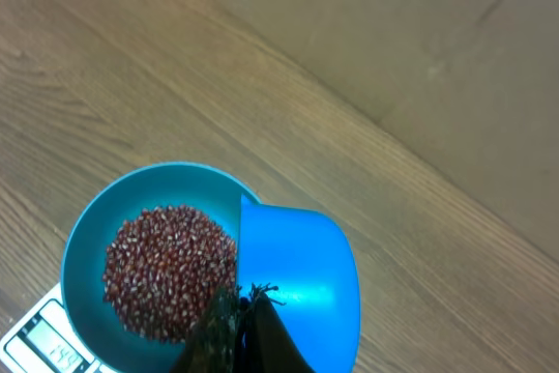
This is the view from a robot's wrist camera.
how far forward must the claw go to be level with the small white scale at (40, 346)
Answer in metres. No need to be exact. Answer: 0.13 metres
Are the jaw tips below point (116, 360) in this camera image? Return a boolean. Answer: false
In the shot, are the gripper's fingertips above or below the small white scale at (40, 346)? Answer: above
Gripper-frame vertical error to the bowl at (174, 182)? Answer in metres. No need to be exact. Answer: down 0.05 metres
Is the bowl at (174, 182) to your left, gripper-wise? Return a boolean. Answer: true
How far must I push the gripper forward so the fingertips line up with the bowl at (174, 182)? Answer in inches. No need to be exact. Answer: 8 inches
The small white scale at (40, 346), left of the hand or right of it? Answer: left
